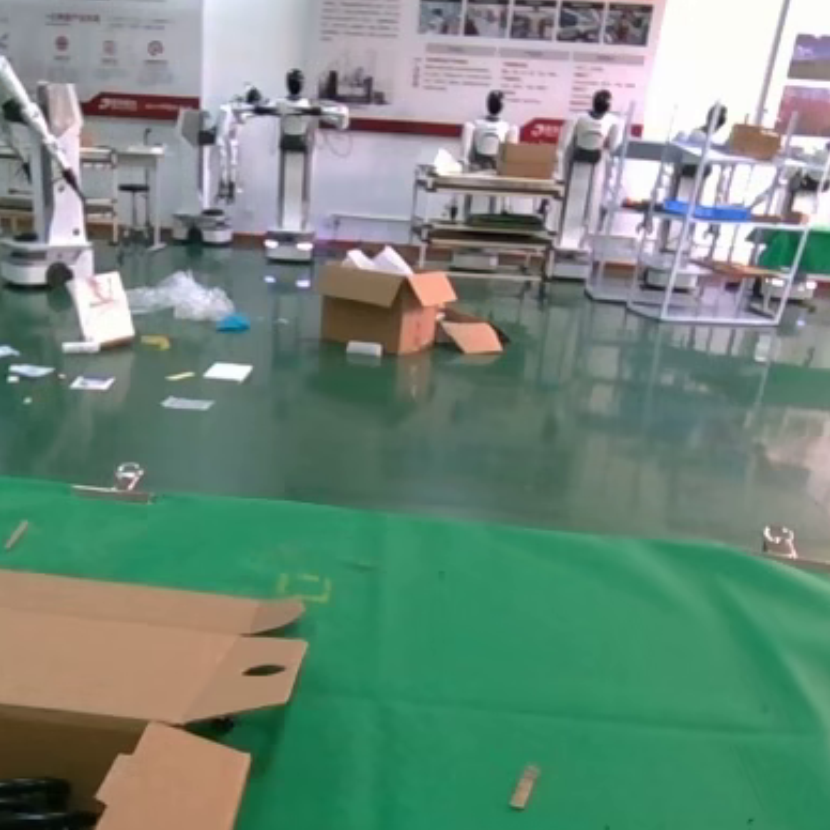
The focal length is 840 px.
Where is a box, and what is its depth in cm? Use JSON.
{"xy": [388, 311], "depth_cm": 395.0}
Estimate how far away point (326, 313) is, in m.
4.09
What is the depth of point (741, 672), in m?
0.55
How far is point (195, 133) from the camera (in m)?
5.68
